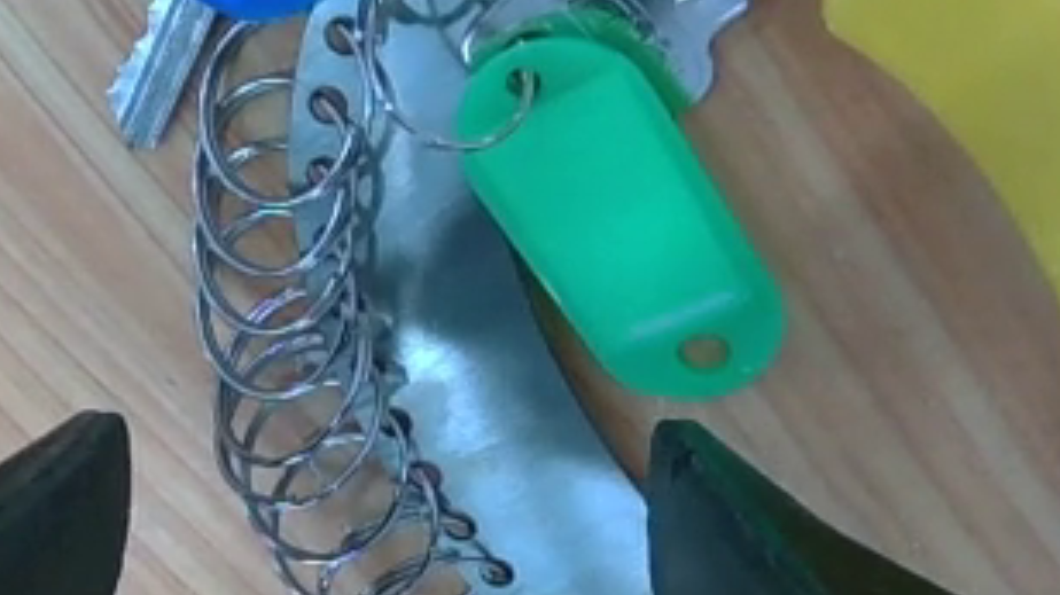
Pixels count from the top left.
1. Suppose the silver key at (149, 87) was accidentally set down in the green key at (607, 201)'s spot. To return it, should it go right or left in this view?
left
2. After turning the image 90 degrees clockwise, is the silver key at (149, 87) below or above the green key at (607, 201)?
above
